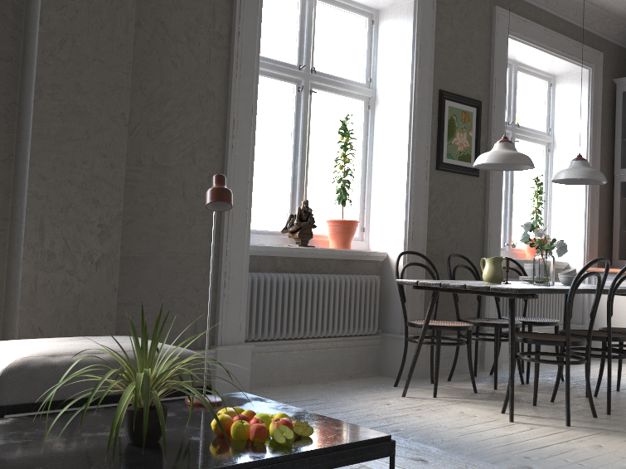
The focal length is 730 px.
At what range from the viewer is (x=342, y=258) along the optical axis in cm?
517

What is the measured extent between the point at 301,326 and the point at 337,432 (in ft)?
8.14

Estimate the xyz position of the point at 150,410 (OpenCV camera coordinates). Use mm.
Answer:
(-461, 501, 2128)

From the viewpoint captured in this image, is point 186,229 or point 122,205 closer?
point 122,205

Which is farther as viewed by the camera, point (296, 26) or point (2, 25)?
point (296, 26)

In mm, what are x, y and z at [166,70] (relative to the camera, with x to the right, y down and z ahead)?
(-804, -899, 4051)

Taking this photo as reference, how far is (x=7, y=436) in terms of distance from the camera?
7.14ft

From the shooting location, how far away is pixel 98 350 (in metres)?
2.76

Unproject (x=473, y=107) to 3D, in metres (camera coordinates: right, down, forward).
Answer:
(1.28, -1.02, 5.78)

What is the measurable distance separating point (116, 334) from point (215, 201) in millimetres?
1603

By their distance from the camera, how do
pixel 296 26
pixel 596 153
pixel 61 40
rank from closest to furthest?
pixel 61 40 → pixel 296 26 → pixel 596 153

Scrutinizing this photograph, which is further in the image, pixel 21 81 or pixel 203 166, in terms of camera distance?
pixel 203 166

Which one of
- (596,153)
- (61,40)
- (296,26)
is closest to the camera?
(61,40)

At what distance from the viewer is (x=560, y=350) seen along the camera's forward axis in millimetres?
4577

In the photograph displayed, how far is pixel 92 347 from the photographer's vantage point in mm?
2793

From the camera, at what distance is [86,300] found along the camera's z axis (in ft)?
11.7

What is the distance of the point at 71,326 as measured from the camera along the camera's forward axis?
3.53 meters

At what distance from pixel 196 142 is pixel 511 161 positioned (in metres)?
1.85

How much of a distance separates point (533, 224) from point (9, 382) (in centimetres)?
326

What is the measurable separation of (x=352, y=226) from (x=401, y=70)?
4.09ft

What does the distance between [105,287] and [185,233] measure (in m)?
0.64

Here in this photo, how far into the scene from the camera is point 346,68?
10273 mm

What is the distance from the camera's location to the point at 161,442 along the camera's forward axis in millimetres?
2161
